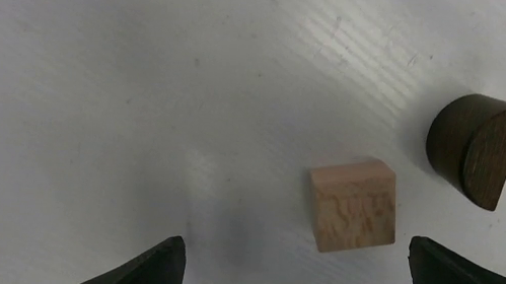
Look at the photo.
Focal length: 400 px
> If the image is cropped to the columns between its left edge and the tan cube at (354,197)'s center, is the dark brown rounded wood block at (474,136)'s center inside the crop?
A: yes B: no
B
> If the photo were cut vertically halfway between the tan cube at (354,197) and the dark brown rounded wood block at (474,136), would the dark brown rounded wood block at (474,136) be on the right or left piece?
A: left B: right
B
